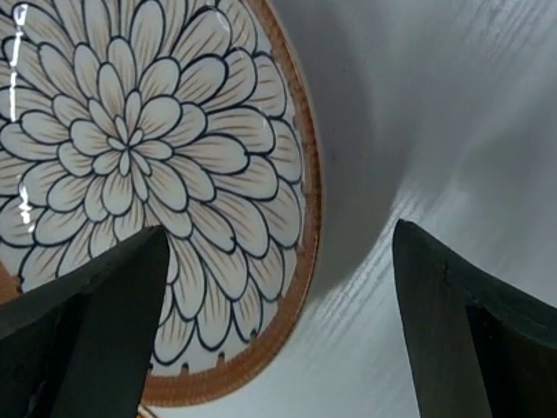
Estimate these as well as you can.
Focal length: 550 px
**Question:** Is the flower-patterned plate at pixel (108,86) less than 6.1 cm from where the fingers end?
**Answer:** no

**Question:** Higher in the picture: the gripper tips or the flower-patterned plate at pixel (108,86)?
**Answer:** the flower-patterned plate at pixel (108,86)

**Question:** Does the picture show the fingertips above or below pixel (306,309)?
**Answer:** above

